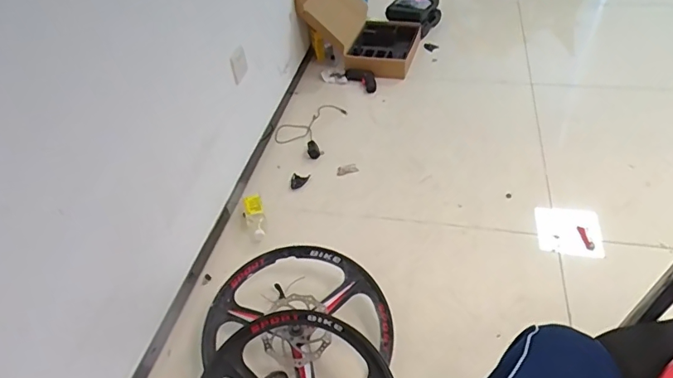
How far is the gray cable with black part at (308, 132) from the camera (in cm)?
175.4
